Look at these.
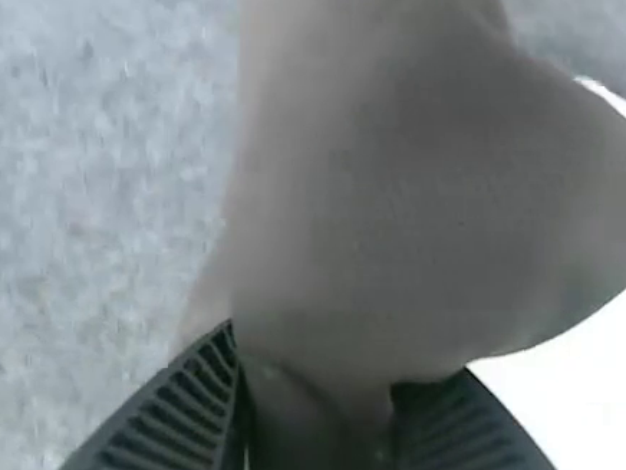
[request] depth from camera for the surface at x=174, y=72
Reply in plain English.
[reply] 0.291 m.
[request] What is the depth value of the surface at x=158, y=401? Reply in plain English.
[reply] It's 0.103 m away.
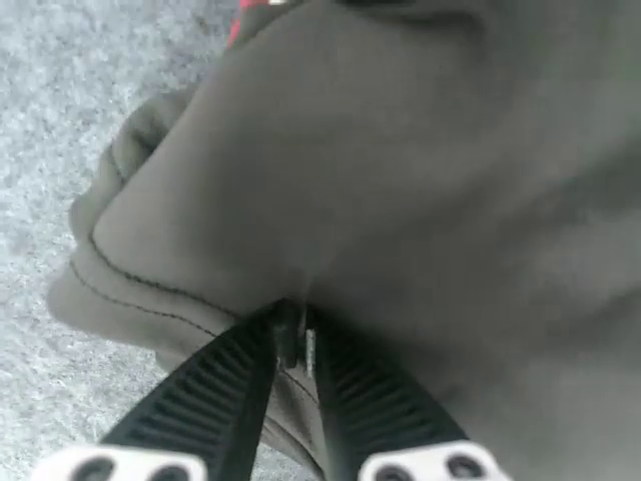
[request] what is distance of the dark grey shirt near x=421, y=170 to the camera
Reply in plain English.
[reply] I'd estimate 0.123 m.
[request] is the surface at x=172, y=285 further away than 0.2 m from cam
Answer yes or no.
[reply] No
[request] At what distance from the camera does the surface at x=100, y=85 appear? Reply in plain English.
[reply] The surface at x=100, y=85 sits about 0.149 m away.
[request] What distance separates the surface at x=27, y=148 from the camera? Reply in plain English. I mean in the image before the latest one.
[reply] The camera is 0.290 m from the surface at x=27, y=148.
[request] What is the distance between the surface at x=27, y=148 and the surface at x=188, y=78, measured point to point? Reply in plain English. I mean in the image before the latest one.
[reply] The distance is about 0.075 m.
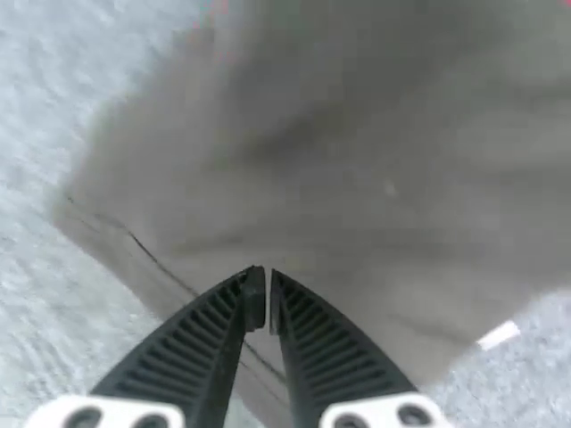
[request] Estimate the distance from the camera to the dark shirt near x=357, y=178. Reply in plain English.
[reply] 0.191 m or so.
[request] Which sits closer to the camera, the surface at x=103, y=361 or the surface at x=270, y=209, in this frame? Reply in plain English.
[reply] The nearer one is the surface at x=270, y=209.
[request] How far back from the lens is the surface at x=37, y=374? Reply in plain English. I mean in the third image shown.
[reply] About 0.232 m.
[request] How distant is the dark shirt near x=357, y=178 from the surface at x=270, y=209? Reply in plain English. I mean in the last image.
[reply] Somewhere around 0.044 m.
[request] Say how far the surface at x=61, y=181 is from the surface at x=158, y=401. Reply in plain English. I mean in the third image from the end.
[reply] Around 0.209 m, point to point.
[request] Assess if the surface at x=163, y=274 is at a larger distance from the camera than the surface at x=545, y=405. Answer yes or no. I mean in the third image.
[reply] No
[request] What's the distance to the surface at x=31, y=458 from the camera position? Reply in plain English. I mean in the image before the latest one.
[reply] About 0.220 m.
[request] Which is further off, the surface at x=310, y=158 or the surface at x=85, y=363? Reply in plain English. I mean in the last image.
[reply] The surface at x=85, y=363 is further.
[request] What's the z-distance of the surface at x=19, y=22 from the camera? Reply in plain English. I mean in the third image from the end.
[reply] The surface at x=19, y=22 sits about 0.296 m away.
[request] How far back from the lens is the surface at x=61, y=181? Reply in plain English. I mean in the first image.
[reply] 0.288 m, roughly.
